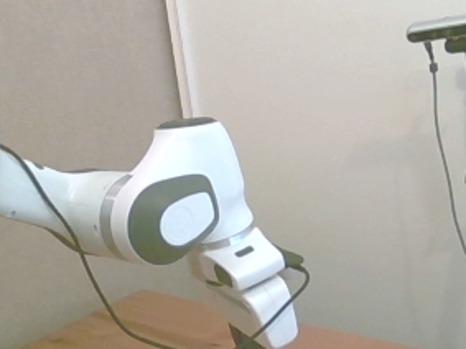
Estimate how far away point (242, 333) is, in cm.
78.3
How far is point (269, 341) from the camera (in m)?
0.696
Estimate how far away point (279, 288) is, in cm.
69.6
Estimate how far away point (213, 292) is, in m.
0.798
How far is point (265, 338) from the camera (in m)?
0.697
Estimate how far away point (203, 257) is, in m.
0.716
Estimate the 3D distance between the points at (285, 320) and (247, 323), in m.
0.054
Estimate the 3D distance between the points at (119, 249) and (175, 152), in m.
0.113
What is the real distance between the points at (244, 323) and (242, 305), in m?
0.024
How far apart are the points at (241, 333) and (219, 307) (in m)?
0.041
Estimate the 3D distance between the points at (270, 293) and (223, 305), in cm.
11.0
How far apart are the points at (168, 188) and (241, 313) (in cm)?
18.7
